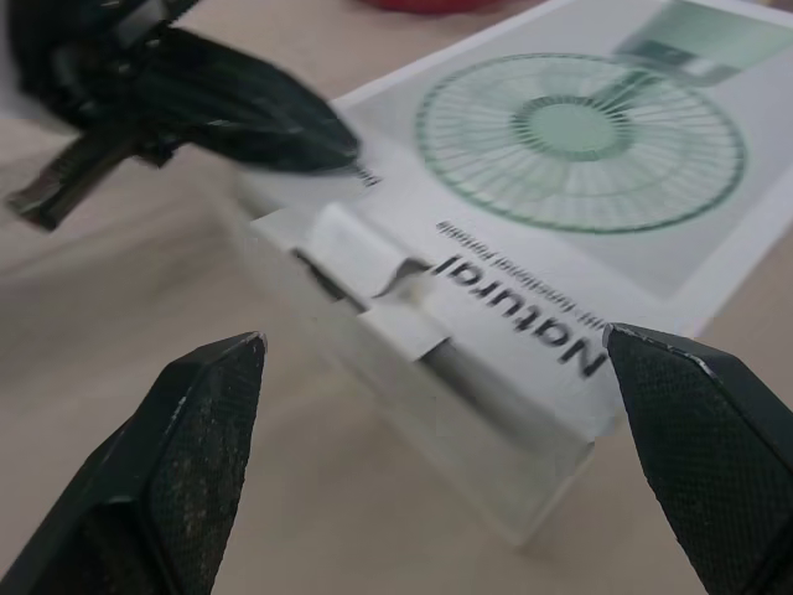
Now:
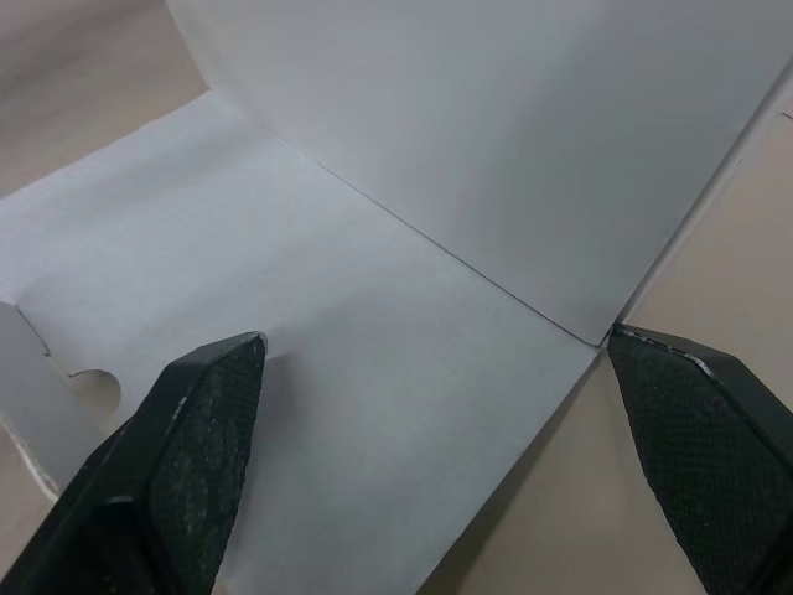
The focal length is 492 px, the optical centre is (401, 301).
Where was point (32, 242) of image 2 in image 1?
hidden
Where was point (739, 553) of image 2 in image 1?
on the gripper
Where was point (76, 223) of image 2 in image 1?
hidden
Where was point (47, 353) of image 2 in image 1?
hidden
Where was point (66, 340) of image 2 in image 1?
hidden
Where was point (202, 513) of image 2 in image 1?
on the gripper
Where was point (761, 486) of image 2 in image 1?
on the gripper
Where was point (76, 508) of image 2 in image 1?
on the gripper
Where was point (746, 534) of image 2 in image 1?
on the gripper
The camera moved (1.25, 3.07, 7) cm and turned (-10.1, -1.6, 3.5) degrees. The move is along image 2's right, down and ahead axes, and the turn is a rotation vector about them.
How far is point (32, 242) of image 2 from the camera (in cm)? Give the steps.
Match in image 1: hidden, so can't triangulate
Depth ≈ 13.2 cm
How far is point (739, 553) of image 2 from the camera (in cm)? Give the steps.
Match in image 1: it moves with the camera, so can't triangulate
Depth ≈ 6.3 cm
